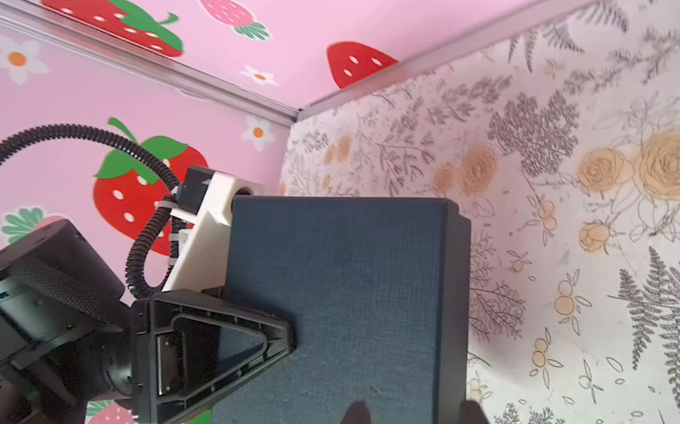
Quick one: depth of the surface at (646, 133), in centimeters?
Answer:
20.5 cm
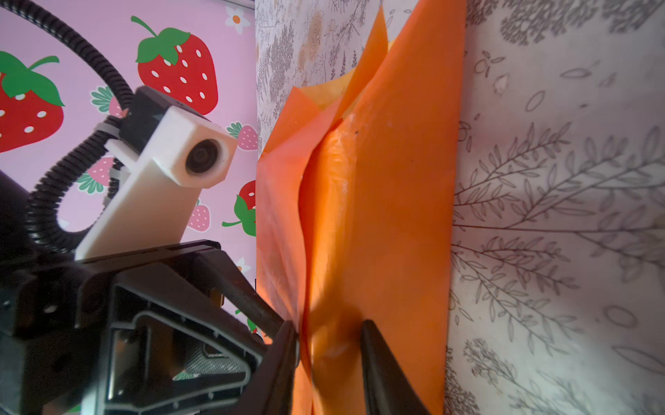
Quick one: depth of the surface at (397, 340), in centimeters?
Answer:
10.7 cm
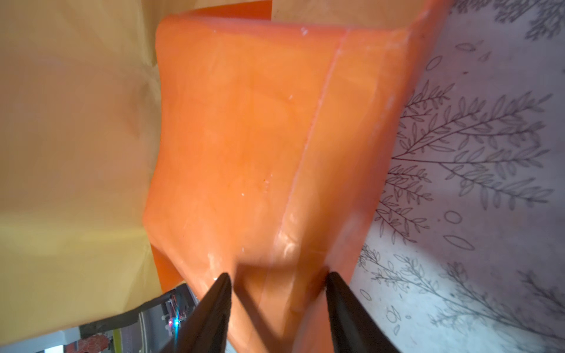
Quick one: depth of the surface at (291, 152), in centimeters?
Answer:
7.0 cm
